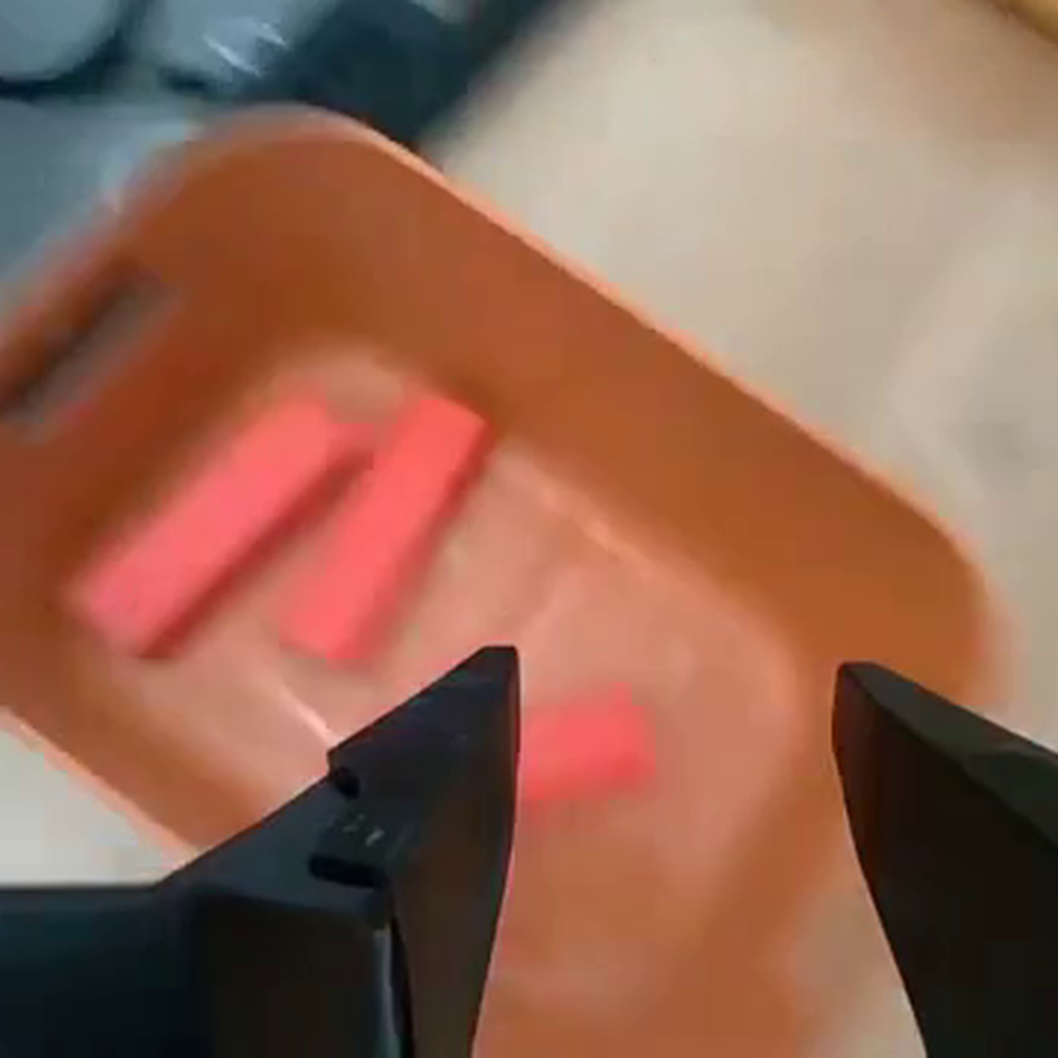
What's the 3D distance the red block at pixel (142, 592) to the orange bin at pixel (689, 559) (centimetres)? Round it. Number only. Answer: 14
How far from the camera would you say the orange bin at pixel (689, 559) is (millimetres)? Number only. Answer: 264
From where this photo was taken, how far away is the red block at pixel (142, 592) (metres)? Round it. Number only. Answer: 0.23
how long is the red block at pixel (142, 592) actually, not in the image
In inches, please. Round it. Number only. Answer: 3
